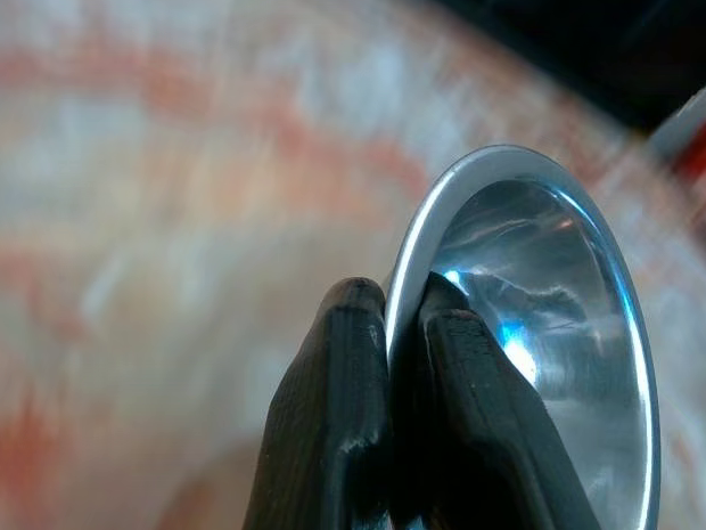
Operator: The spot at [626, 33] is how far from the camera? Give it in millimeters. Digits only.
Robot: 910
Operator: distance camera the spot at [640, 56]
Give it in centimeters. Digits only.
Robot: 92.8
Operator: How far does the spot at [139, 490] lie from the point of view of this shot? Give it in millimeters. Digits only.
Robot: 149
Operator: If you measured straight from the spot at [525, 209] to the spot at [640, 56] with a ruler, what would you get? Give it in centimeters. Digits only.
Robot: 104.1
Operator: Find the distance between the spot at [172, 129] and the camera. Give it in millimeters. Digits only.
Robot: 255
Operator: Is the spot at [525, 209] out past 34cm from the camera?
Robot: No
